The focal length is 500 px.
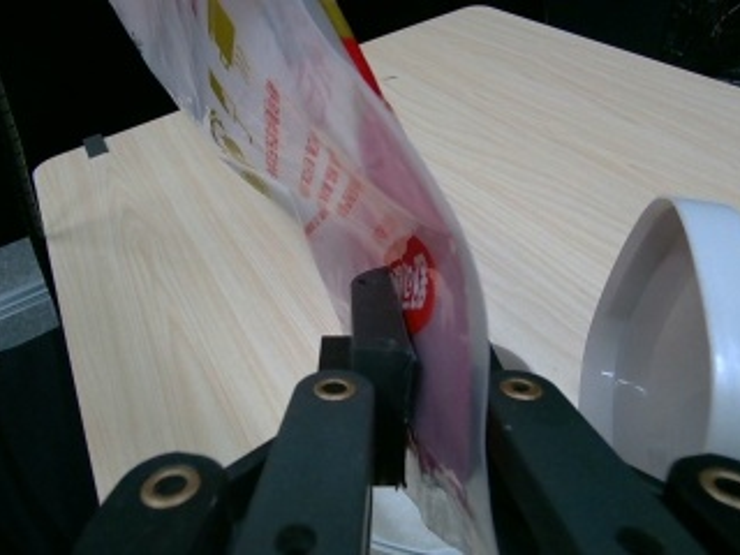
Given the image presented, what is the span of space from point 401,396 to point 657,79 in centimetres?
53.4

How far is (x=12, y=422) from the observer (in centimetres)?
37.0

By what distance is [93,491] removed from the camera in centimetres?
34.4

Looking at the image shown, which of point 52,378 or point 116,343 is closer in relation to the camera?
point 116,343

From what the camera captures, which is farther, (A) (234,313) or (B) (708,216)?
(A) (234,313)

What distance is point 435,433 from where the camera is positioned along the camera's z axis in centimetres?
8.3

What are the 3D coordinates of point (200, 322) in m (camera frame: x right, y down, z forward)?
(-0.114, 0.030, 0.332)

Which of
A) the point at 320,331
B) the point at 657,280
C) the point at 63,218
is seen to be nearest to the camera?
the point at 657,280

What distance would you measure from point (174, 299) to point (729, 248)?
0.329m

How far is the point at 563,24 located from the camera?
144.2cm

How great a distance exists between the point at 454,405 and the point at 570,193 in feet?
1.148

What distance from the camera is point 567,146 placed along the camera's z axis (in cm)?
43.0

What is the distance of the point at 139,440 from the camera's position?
0.275 meters

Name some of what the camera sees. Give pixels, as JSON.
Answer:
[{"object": "lid", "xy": [694, 336]}, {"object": "packet", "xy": [329, 174]}]

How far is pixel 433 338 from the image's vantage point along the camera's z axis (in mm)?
83

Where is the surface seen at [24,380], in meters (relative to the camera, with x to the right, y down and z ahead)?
(-0.281, 0.084, 0.397)

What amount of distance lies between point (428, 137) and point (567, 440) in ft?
1.399

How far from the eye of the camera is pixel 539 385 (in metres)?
0.076
